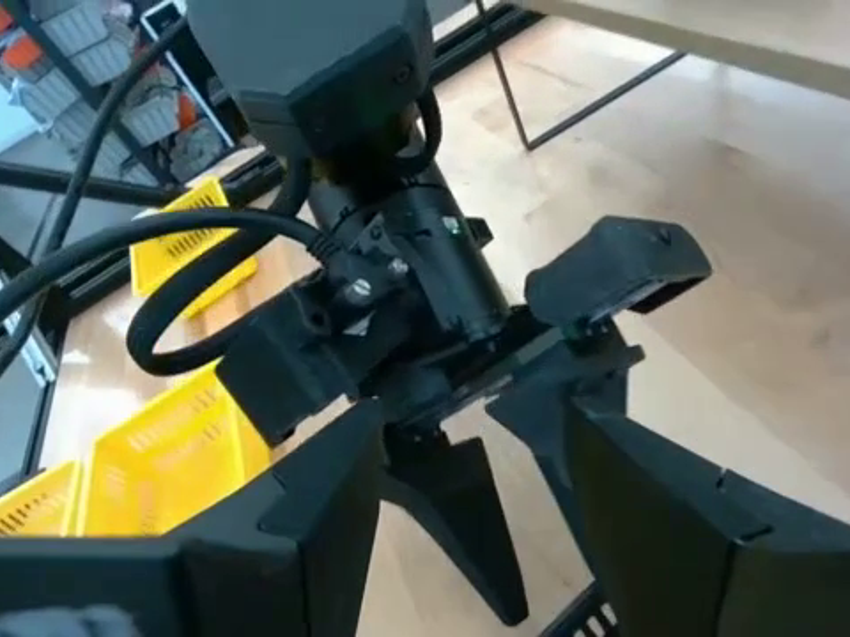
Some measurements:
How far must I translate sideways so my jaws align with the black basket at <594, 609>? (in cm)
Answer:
6.1 centimeters to the right to line up with the black basket at <594, 609>.
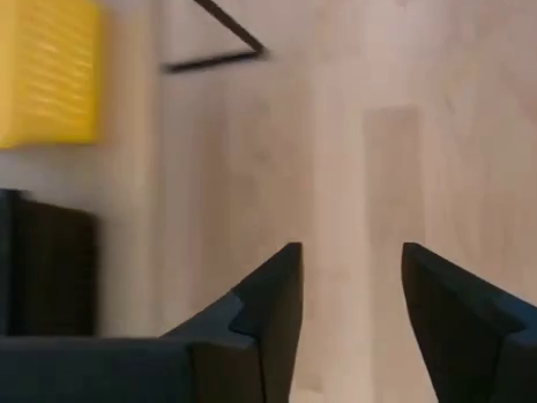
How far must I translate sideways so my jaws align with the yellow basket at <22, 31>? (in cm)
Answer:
25.2 centimeters to the left to line up with the yellow basket at <22, 31>.
